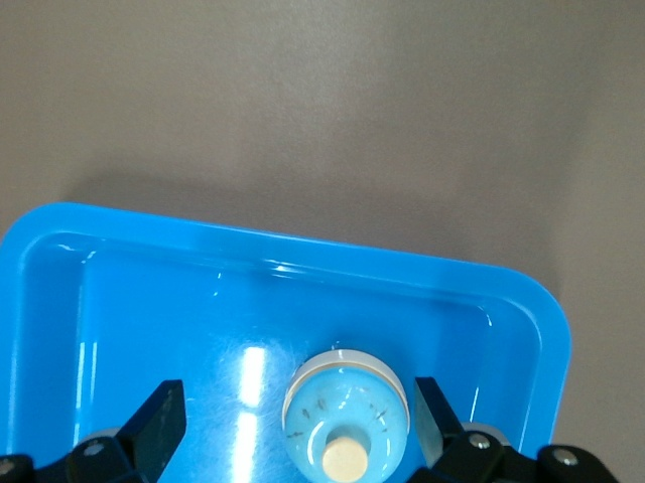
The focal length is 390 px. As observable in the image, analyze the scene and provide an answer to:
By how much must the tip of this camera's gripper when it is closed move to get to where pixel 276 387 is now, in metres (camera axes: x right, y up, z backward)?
(-0.015, -0.018, -0.046)

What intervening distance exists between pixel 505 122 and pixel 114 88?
0.648 feet

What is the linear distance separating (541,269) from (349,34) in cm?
15.1

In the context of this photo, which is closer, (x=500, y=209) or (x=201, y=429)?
(x=500, y=209)

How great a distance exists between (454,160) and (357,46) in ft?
0.239

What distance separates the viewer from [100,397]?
21.8 centimetres

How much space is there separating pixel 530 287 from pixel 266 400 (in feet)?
0.473

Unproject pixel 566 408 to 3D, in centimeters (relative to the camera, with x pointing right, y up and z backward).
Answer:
(12.7, -8.7, -20.3)

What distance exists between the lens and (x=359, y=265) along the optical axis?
17.0cm

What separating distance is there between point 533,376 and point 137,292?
197mm

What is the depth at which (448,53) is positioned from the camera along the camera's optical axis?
0.186 m

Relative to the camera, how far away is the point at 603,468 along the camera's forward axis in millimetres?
92

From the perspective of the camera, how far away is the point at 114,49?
0.645 ft

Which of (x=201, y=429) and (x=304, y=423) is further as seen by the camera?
(x=201, y=429)

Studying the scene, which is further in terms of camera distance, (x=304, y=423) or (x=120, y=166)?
(x=120, y=166)

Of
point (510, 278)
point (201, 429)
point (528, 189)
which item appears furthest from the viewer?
point (201, 429)

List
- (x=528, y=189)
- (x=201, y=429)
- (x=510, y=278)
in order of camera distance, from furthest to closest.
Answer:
(x=201, y=429)
(x=528, y=189)
(x=510, y=278)

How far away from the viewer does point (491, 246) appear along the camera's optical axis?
19.6cm

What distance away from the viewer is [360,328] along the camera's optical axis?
0.203m

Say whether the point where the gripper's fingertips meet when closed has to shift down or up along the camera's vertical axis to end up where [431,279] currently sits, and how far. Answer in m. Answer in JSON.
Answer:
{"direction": "up", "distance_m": 0.044}

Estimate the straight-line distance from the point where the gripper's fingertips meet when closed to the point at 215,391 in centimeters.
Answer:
7.2

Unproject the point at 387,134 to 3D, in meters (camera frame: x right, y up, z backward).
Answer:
(0.031, 0.054, -0.193)

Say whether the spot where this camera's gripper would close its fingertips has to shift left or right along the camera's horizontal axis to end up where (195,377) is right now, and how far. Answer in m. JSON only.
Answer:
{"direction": "left", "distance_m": 0.060}

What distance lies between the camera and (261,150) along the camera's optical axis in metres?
0.198

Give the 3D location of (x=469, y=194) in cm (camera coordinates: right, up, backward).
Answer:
(7.2, 2.4, -19.3)

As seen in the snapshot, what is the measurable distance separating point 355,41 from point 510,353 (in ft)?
0.547

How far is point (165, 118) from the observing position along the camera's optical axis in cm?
19.9
